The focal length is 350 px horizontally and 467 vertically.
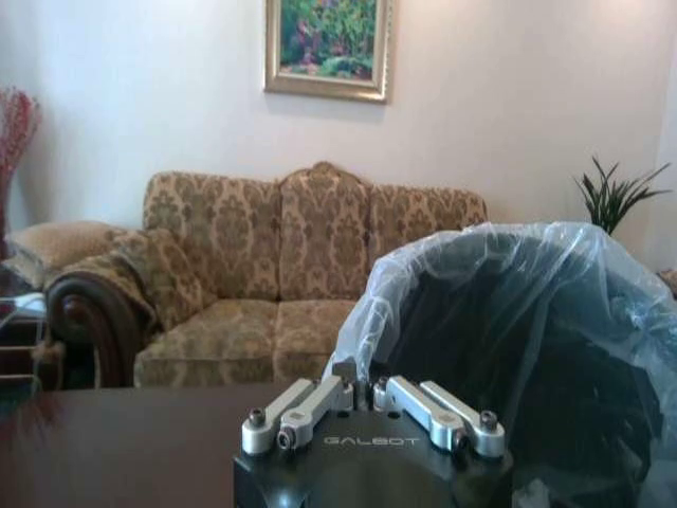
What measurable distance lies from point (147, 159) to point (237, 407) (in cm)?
167.1

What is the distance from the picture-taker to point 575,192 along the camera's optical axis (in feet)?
8.356

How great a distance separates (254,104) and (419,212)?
1.151 metres

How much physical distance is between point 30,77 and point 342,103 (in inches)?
72.15

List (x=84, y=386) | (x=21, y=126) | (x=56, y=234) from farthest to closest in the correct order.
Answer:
(x=21, y=126), (x=56, y=234), (x=84, y=386)

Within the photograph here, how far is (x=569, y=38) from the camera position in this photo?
2.412m

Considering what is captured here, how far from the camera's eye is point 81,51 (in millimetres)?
2018

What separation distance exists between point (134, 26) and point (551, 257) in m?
2.486

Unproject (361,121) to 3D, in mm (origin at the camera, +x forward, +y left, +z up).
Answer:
(2285, -134, 671)

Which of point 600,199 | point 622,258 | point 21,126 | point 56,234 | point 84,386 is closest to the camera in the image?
point 622,258

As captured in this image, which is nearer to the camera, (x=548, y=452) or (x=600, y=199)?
(x=548, y=452)

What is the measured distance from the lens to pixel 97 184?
6.898ft

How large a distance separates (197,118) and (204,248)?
0.675 m

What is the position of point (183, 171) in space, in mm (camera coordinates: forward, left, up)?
(1942, 890, 355)

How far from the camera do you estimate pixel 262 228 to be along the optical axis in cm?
196.0

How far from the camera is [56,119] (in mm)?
2038

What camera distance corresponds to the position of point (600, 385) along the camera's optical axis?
0.230 metres

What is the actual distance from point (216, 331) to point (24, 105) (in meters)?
1.653

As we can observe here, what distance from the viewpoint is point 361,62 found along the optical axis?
2.235m

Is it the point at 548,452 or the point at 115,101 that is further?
the point at 115,101

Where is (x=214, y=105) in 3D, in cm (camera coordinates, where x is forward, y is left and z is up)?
(214.4, 79.1, 70.4)

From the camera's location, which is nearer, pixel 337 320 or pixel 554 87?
pixel 337 320

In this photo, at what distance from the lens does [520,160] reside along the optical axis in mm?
2461
